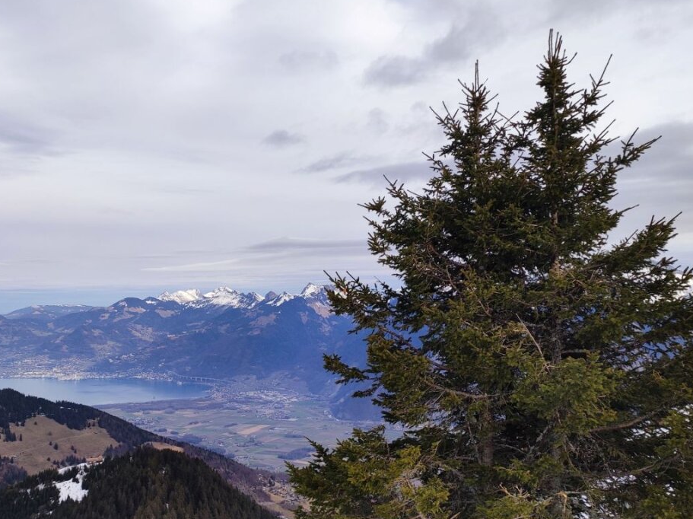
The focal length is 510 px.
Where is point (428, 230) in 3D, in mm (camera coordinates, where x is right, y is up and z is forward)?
(1737, 585, 10732)

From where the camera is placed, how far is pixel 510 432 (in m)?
12.0

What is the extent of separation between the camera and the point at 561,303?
10.3 metres

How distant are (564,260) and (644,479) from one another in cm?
473

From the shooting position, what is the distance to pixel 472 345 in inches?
385

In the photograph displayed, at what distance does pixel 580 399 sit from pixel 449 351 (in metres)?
2.58

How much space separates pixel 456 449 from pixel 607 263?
5206 mm

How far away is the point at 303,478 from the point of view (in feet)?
36.8

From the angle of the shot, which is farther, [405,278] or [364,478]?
[405,278]

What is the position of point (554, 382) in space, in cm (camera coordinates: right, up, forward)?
(360, -213, 880)

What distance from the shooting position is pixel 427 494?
8.87 metres

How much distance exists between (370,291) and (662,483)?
22.9ft

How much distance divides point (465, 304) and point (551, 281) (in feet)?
5.58

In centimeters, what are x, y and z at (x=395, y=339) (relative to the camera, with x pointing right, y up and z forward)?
(110, -180, 1126)

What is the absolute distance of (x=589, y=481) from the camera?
33.3 ft

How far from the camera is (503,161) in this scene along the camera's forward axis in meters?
11.3

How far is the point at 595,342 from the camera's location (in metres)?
10.9

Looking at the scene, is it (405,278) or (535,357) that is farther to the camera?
(405,278)

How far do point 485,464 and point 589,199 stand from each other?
6122 millimetres

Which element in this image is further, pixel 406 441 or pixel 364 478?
pixel 406 441

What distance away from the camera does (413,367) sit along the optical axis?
10005 mm
